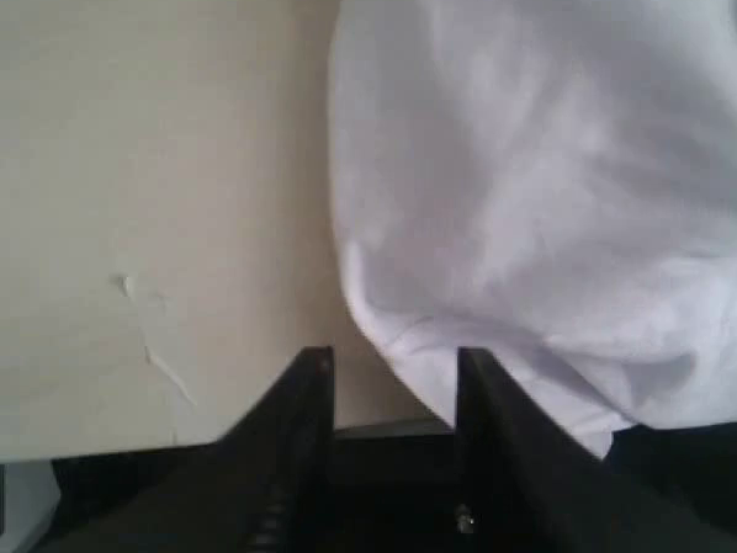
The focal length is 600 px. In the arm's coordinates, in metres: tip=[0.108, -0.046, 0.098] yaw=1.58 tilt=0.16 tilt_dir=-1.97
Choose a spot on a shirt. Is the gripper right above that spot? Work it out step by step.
Shirt: pixel (555, 184)
Spot straight below the gripper: (439, 228)
Error right in the image ≈ 0.040 m
Error up in the image ≈ 0.019 m
Image right, in the arm's axes = (cos(yaw), sin(yaw)) = (cos(1.58), sin(1.58)) = (-0.009, 1.000)
Image up, in the arm's axes = (-sin(yaw), cos(yaw)) = (-1.000, -0.009)
Move = error right × image right + error up × image up = 0.040 × (-0.009, 1.000) + 0.019 × (-1.000, -0.009) = (-0.019, 0.040) m
Target = tip + move = (0.108, -0.046) + (-0.019, 0.040) = (0.089, -0.006) m
Distance to move = √((-0.019)² + 0.040²) = 0.044 m
Lined up (within 0.02 m)? 0.044 ≥ 0.02, so no
